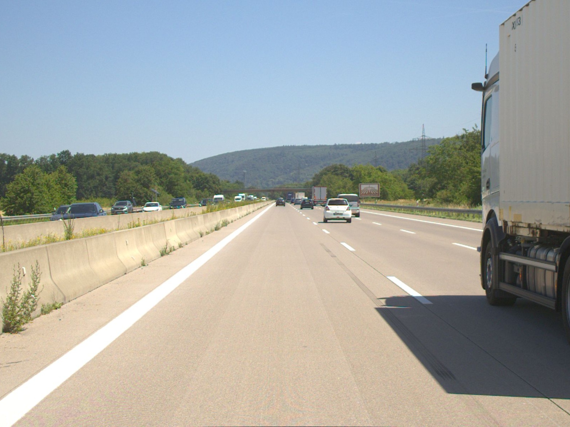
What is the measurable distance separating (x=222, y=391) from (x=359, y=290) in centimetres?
1019

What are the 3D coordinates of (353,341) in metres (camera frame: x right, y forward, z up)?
(0.72, 12.83, -1.34)

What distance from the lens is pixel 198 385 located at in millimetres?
9847

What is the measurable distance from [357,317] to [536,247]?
7.82 feet

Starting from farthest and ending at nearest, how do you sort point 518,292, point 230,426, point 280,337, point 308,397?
point 518,292
point 280,337
point 308,397
point 230,426

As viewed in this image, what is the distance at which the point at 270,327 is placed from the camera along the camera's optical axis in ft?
46.4

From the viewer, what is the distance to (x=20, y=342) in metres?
12.7

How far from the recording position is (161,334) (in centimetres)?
1350

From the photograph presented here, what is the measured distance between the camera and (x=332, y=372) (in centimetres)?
1053

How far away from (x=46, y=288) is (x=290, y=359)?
148 inches

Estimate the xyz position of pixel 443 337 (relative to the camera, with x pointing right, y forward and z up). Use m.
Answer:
(1.73, 13.30, -1.34)

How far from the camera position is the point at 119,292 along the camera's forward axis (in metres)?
19.3

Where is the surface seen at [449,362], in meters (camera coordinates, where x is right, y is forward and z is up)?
(1.52, 11.30, -1.37)

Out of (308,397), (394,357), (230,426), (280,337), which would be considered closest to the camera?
(230,426)

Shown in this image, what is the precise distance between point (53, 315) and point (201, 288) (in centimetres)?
492

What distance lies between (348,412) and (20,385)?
9.15 feet

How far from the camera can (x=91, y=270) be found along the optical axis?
1963 cm

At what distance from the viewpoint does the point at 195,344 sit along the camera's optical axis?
41.3 ft

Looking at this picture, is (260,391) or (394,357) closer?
(260,391)

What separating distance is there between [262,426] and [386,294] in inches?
441

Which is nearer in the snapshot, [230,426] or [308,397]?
[230,426]

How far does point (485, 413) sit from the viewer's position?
8647mm

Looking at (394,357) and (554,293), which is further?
(554,293)
